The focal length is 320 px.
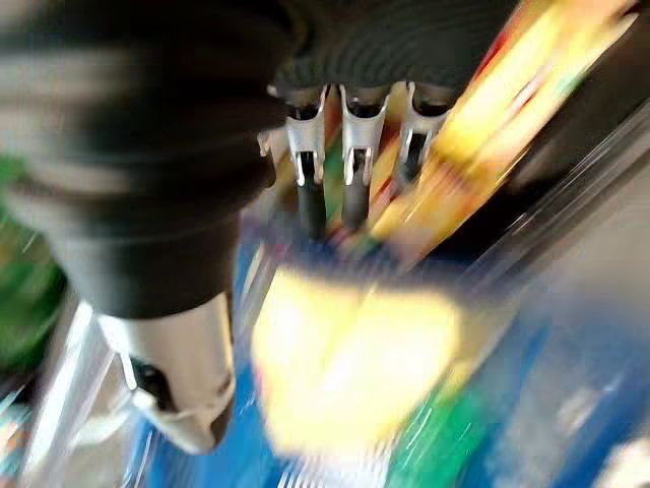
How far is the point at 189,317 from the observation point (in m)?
0.07

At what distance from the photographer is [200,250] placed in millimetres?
62

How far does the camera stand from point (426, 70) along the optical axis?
80 mm

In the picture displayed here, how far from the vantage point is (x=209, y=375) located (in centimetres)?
7.7

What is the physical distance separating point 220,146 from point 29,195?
1.19 inches

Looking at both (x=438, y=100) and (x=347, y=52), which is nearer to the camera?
(x=347, y=52)

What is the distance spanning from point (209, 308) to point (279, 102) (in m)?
0.04

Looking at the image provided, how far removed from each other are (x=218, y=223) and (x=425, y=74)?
6.5cm

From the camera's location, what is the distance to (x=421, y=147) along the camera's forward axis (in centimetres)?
15.6

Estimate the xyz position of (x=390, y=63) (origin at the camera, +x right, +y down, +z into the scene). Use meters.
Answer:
(0.019, -0.046, 0.075)

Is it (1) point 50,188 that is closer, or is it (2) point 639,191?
(1) point 50,188

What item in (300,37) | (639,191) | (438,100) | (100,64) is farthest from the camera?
(639,191)

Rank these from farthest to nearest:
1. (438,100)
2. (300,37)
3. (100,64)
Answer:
(438,100)
(300,37)
(100,64)

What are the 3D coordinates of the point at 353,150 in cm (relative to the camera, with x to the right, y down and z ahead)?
(2.1, -5.2, 15.3)

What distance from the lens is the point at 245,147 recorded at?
5.7 centimetres

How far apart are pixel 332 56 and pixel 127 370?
82 mm

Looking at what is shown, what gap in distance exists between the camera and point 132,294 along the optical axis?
6.0 cm

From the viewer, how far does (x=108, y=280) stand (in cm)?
5.8

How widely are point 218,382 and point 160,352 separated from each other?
0.02 meters

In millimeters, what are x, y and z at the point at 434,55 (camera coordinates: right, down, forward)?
(29, -48, 75)

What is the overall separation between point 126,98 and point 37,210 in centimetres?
2.4

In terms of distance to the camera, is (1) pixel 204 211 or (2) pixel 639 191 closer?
(1) pixel 204 211

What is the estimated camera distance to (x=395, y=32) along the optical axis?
65 mm
